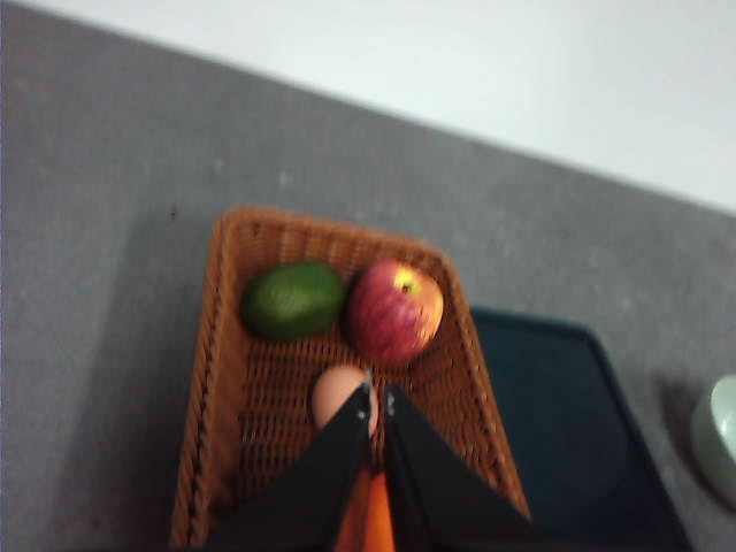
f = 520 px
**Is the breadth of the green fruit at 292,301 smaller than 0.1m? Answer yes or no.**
Yes

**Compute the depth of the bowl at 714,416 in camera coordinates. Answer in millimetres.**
483mm

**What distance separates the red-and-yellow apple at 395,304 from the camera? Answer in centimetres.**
36.6cm

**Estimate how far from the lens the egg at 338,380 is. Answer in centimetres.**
34.6cm

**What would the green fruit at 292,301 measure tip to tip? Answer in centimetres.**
7.6cm

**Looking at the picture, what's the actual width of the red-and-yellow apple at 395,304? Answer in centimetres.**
6.6cm

